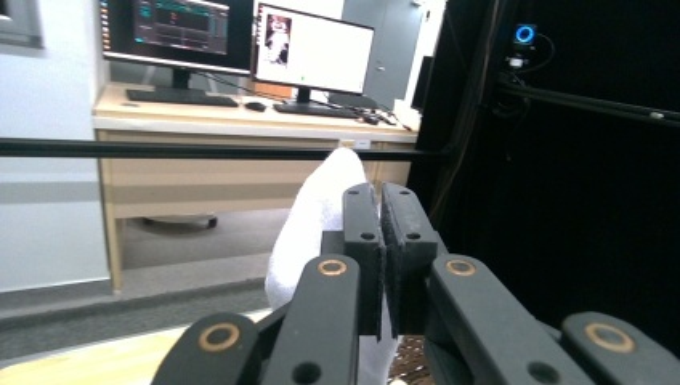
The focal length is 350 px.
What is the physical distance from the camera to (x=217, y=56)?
162.8 cm

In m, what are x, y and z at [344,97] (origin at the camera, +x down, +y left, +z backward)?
(-0.628, -0.023, -2.287)

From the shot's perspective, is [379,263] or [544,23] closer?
[379,263]

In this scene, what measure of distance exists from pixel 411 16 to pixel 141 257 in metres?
4.633

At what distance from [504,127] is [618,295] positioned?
2.468 feet

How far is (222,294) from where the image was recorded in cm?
151.5

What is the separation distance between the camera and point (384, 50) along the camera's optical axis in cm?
483.7

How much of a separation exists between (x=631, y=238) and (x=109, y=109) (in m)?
1.798

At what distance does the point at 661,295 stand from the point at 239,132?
4.956 ft

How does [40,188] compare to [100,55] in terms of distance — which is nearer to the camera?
[40,188]

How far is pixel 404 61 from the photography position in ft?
16.517

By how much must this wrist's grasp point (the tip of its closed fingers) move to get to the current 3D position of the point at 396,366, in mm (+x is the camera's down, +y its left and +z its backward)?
(226, -66, -352)

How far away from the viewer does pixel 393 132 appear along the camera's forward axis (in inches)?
67.93

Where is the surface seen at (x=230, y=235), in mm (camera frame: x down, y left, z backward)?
(240, 626, -1975)

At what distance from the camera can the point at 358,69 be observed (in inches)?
77.26

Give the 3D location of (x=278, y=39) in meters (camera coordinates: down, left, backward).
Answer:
(-0.756, 0.307, -1.710)

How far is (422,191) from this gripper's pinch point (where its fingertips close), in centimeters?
162.2

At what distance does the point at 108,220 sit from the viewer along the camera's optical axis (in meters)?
1.310

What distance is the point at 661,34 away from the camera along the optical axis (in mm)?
1046

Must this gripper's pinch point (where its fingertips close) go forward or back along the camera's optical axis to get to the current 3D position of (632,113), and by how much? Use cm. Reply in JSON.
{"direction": "forward", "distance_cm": 91.8}

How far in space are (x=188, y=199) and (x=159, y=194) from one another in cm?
11.0

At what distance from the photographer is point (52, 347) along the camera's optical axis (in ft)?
3.788

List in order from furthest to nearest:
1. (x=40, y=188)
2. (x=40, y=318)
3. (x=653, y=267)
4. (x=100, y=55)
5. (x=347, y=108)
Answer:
1. (x=347, y=108)
2. (x=100, y=55)
3. (x=40, y=318)
4. (x=40, y=188)
5. (x=653, y=267)

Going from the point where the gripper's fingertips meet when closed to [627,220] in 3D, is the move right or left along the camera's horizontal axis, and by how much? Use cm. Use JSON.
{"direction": "right", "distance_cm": 92.4}

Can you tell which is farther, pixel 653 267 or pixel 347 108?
pixel 347 108

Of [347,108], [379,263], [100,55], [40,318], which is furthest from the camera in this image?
[347,108]

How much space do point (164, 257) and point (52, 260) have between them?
466mm
